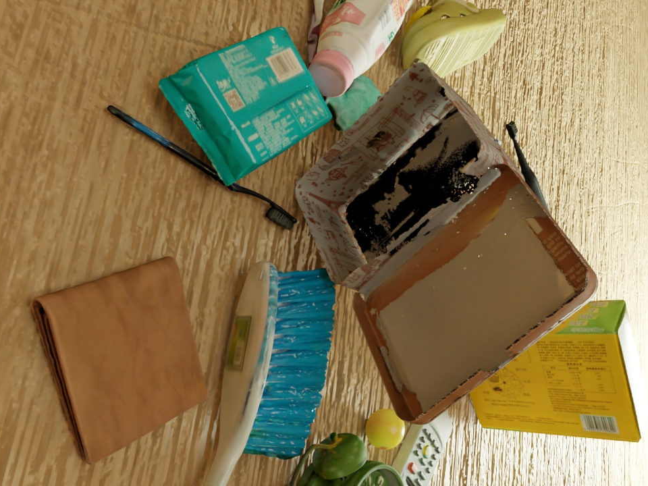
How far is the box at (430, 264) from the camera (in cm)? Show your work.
Edges: (342, 135), (508, 362)
True span parallel to the image plane: about 23.1 cm
Span in pixels = sqrt((508 - 342)^2 + (362 - 135)^2) = 281 px
Focal length: about 620 px
Distance from the camera = focal length * true span / span in pixels = 620 * 23.1 / 281 = 51.0 cm
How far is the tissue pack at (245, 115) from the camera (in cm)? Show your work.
Edges: (189, 132), (303, 61)
True span parallel to the image plane: about 11.0 cm
Span in pixels = sqrt((303 - 189)^2 + (132 - 61)^2) = 134 px
Distance from the camera = focal length * true span / span in pixels = 620 * 11.0 / 134 = 50.9 cm
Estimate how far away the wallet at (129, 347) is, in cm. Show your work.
Edges: (101, 277), (150, 432)
True span parallel to the image plane: about 11.2 cm
Span in pixels = sqrt((150 - 101)^2 + (432 - 277)^2) = 163 px
Distance from the camera = focal length * true span / span in pixels = 620 * 11.2 / 163 = 42.6 cm
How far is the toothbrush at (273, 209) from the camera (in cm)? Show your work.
Edges: (113, 105), (294, 225)
True span parallel to the image plane: about 17.5 cm
Span in pixels = sqrt((294 - 113)^2 + (225 - 105)^2) = 217 px
Distance from the camera = focal length * true span / span in pixels = 620 * 17.5 / 217 = 50.0 cm
